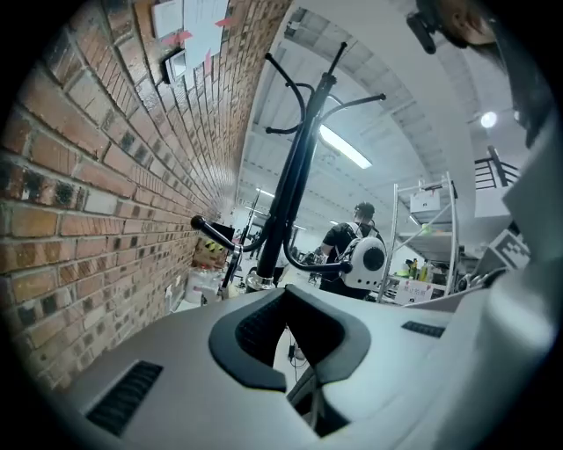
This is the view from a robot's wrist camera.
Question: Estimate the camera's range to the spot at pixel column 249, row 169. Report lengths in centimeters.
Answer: I'd estimate 339.5 cm.

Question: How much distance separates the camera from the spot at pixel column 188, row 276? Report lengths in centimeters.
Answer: I'd estimate 134.8 cm.

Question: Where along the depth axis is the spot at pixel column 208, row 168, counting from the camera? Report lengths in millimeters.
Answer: I'd say 948 mm.

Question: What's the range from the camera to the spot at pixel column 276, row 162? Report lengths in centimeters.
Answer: Depth: 301.0 cm.

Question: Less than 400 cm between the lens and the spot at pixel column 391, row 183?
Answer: Yes.

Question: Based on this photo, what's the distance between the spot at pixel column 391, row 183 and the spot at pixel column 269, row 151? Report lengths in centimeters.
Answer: I'd say 269.7 cm.

